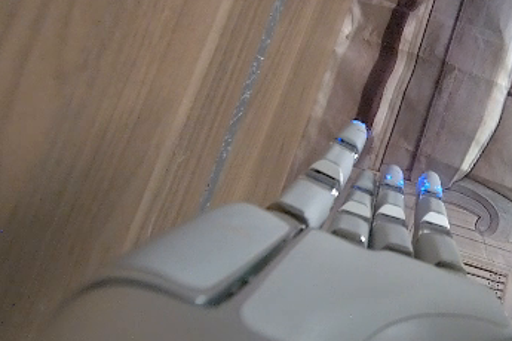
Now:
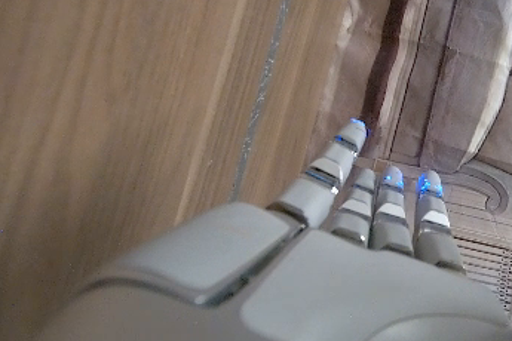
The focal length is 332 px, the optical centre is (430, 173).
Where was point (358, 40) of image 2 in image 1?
[356, 48]
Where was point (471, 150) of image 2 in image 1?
[464, 168]
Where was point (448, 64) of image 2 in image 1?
[446, 79]
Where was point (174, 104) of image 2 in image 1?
[142, 91]
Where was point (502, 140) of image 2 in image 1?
[496, 160]
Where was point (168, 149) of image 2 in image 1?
[131, 139]
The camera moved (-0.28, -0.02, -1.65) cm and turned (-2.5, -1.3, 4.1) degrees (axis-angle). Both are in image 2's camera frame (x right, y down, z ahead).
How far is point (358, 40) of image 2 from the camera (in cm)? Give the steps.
Match in image 1: (356, 48)
Lens distortion: small, but non-square pixels can throw off triangulation
Depth ≈ 59.5 cm
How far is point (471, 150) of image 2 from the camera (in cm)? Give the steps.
Match in image 1: (464, 168)
Lens distortion: small
Without the rotation = (464, 168) rotated by (2.5, 1.3, -4.1) degrees = (471, 151)
Parallax in y = 151 - 150 = 1 px, too small to triangulate
Depth ≈ 58.3 cm
